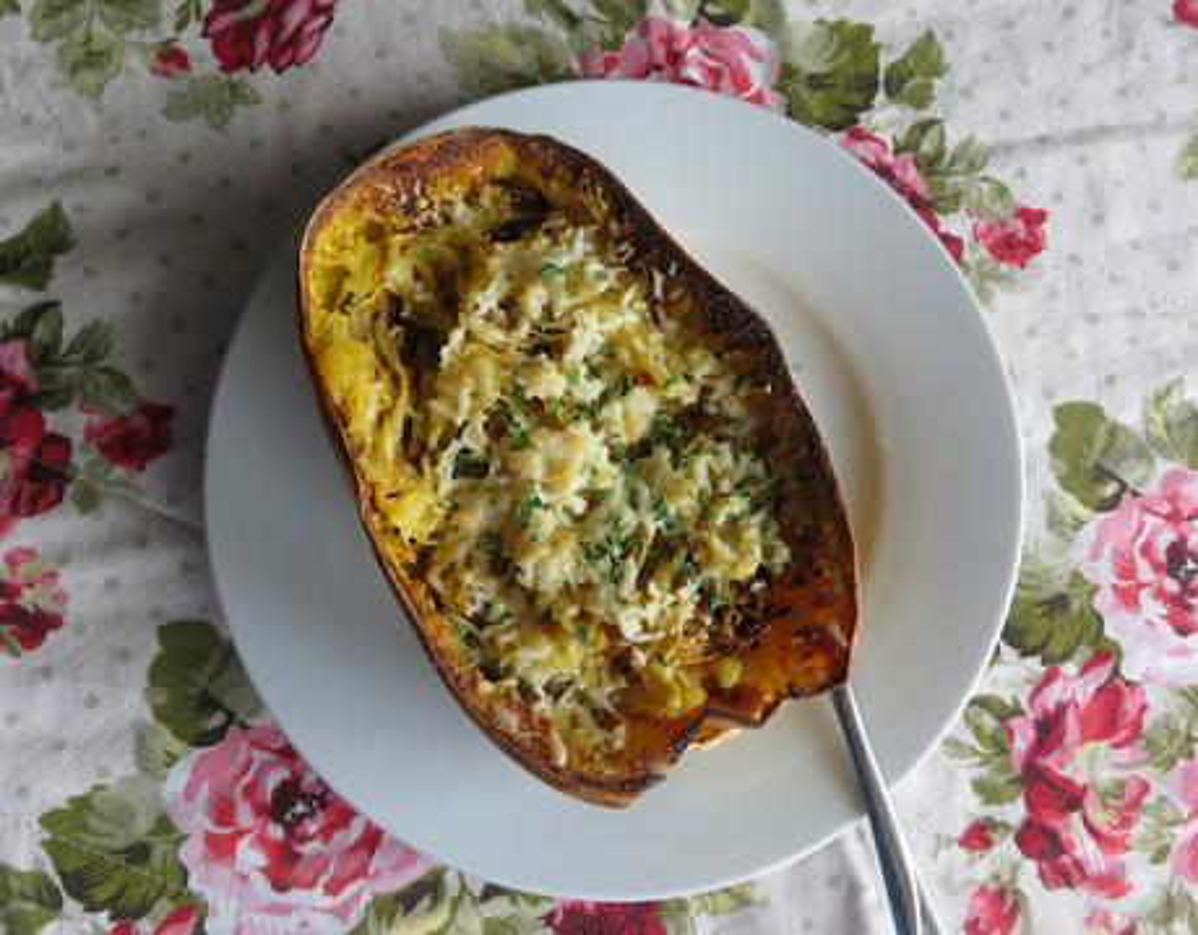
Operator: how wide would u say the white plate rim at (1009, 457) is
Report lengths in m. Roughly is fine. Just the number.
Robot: 0.26
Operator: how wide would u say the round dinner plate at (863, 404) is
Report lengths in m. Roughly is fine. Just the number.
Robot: 0.26
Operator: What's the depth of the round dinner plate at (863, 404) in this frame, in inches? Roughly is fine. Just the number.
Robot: 27
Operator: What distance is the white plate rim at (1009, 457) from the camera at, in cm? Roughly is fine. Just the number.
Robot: 67
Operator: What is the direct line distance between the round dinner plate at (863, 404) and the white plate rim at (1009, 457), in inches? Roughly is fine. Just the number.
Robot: 2
